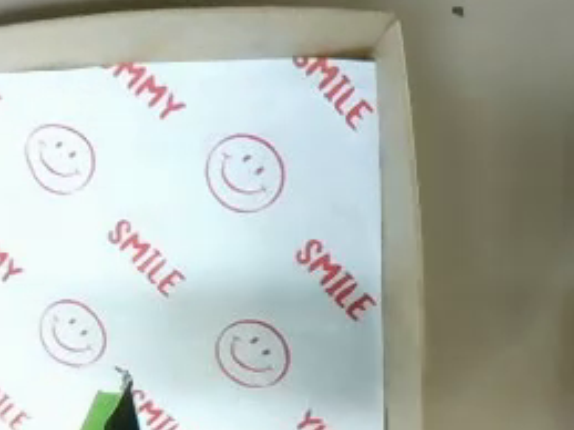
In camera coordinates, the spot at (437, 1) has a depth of 0.161 m.
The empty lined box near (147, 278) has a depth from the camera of 0.186 m.
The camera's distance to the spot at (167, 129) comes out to 0.175 m.
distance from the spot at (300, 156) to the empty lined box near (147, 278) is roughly 0.047 m
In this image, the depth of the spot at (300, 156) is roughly 0.172 m.
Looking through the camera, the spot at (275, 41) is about 0.165 m away.
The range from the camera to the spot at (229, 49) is 0.167 m.
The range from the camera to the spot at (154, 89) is 0.173 m.
